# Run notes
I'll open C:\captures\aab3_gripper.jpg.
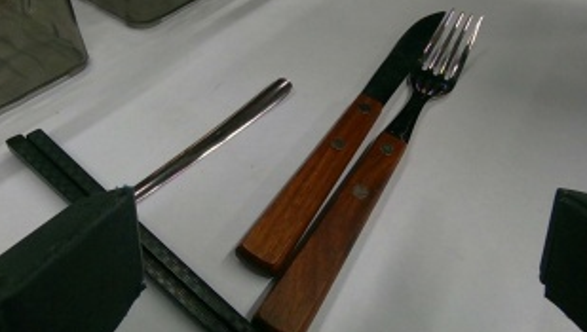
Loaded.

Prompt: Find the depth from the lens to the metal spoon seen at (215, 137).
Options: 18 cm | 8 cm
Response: 18 cm

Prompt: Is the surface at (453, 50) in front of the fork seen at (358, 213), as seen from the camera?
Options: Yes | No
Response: No

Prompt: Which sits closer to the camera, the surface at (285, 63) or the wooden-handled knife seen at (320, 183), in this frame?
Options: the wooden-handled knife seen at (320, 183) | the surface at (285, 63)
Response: the wooden-handled knife seen at (320, 183)

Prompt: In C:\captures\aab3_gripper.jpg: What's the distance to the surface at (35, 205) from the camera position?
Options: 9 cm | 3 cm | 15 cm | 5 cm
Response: 15 cm

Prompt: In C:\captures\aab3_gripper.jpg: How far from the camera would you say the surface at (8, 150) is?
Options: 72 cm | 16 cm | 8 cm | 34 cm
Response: 16 cm

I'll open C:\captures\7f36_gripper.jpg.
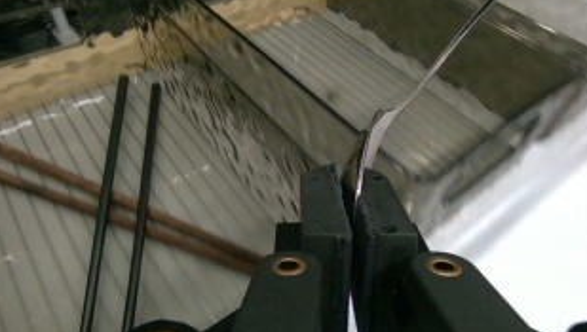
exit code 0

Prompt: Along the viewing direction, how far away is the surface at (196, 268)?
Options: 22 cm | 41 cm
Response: 22 cm

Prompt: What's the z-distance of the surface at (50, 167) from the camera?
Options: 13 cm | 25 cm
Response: 25 cm

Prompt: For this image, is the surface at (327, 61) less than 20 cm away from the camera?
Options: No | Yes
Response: No

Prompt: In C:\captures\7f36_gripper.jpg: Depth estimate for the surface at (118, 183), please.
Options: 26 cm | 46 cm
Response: 26 cm

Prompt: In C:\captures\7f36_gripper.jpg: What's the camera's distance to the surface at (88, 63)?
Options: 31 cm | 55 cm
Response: 31 cm

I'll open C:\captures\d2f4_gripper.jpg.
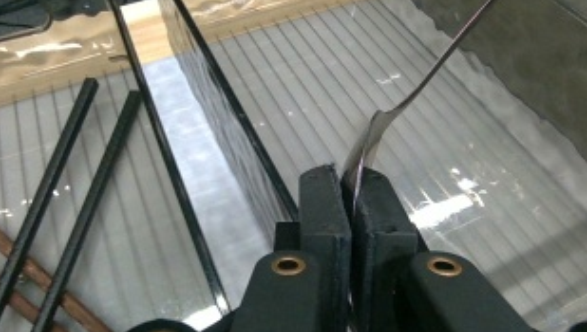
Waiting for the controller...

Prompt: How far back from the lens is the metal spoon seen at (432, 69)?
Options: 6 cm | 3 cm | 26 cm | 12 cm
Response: 26 cm

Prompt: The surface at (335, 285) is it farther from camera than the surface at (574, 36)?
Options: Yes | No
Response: No

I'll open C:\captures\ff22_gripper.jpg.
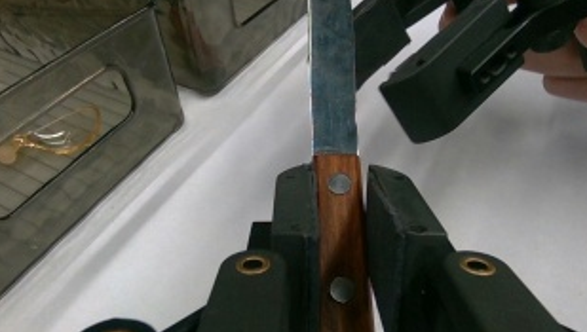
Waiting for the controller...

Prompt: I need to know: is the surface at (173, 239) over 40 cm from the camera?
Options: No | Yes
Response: No

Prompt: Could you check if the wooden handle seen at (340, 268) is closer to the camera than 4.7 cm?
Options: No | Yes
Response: No

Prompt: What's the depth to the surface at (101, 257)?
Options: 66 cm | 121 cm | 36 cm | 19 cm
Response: 19 cm

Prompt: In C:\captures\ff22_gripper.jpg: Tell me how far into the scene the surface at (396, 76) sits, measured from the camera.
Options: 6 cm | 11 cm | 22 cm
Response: 11 cm

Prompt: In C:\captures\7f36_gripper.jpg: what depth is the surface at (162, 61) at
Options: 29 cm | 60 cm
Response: 29 cm

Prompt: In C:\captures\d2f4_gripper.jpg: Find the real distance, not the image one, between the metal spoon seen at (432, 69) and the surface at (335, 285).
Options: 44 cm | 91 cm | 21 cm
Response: 21 cm

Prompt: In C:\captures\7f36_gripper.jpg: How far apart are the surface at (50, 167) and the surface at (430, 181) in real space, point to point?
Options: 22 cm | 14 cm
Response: 22 cm

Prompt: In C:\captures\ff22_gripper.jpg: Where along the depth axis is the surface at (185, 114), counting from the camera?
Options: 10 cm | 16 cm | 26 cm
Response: 26 cm

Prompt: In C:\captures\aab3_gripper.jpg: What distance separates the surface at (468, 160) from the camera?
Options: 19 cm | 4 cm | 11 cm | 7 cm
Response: 19 cm

